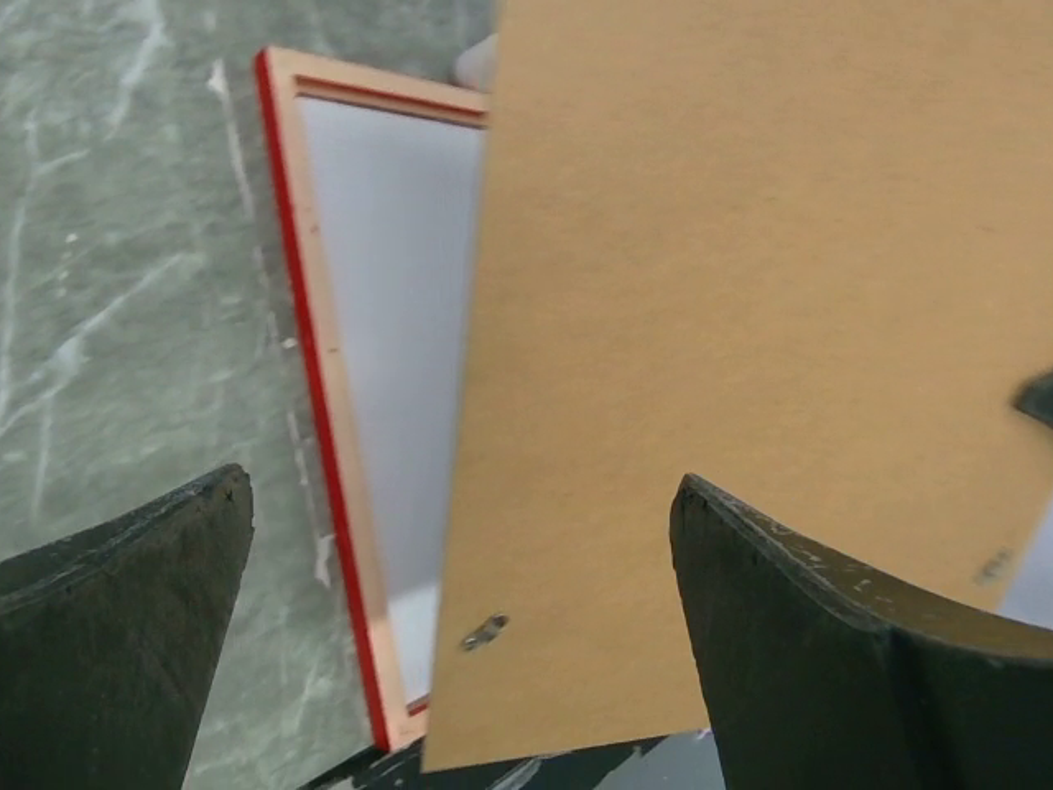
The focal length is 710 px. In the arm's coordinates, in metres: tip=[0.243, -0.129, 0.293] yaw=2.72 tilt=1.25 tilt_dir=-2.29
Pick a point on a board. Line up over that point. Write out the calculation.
Board: pixel (464, 486)
Going straight down, the gripper lands at: (98, 533)
Offset right in the picture ≈ 0.069 m
Offset up in the picture ≈ 0.012 m
Picture right, in the arm's axes = (cos(yaw), sin(yaw)) = (cos(2.72), sin(2.72)) = (-0.912, 0.409)
Picture up, in the arm's axes = (-sin(yaw), cos(yaw)) = (-0.409, -0.912)
Move = offset right × picture right + offset up × picture up = 0.069 × (-0.912, 0.409) + 0.012 × (-0.409, -0.912) = (-0.068, 0.017) m
New position = tip + move = (0.243, -0.129) + (-0.068, 0.017) = (0.175, -0.112) m
Length of the move = √((-0.068)² + 0.017²) = 0.070 m
Lined up before the move (within 0.02 m)? 0.070 ≥ 0.02, so no
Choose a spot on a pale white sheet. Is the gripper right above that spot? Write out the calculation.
Pale white sheet: pixel (395, 297)
Going straight down, the gripper lands at: (98, 533)
Offset right in the picture ≈ 0.165 m
Offset up in the picture ≈ 0.170 m
Picture right, in the arm's axes = (cos(yaw), sin(yaw)) = (cos(2.72), sin(2.72)) = (-0.912, 0.409)
Picture up, in the arm's axes = (-sin(yaw), cos(yaw)) = (-0.409, -0.912)
Move = offset right × picture right + offset up × picture up = 0.165 × (-0.912, 0.409) + 0.170 × (-0.409, -0.912) = (-0.220, -0.088) m
New position = tip + move = (0.243, -0.129) + (-0.220, -0.088) = (0.023, -0.217) m
Length of the move = √((-0.220)² + (-0.088)²) = 0.237 m
Lined up (within 0.02 m)? 0.237 ≥ 0.02, so no
